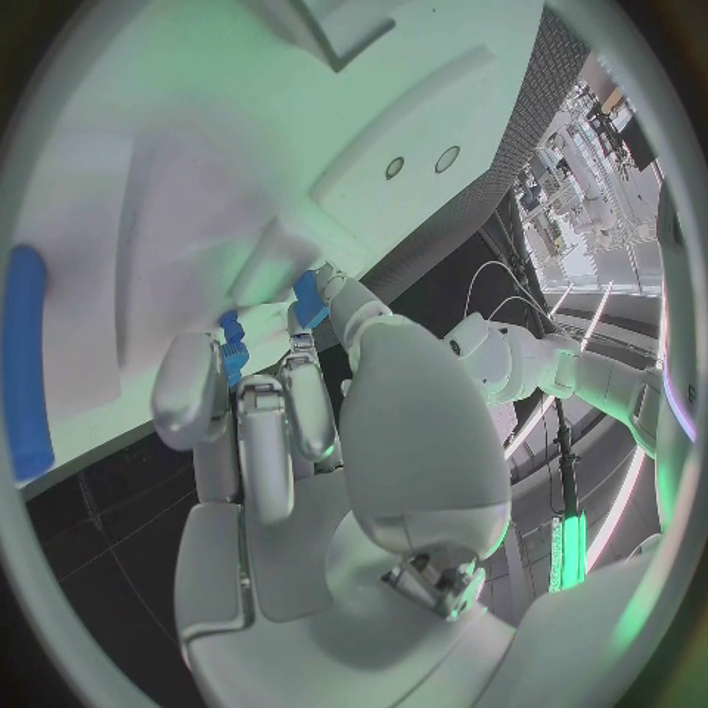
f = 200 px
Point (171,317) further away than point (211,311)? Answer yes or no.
no

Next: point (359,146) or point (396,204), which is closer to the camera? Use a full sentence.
Comparing point (359,146) with point (396,204), the nearer to the camera is point (359,146).

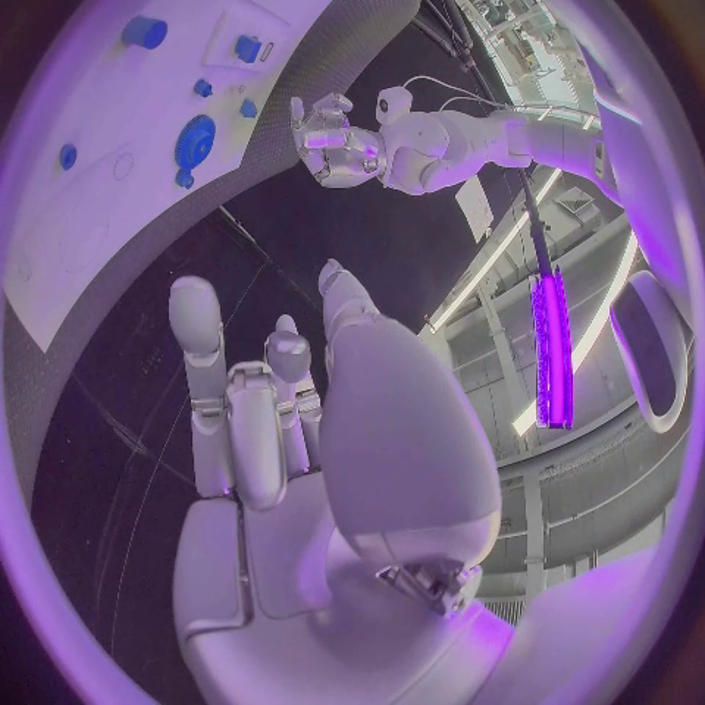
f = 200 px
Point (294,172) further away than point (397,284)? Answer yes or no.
no

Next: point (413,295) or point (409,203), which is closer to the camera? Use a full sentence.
Comparing point (413,295) with point (409,203), the nearer to the camera is point (409,203).

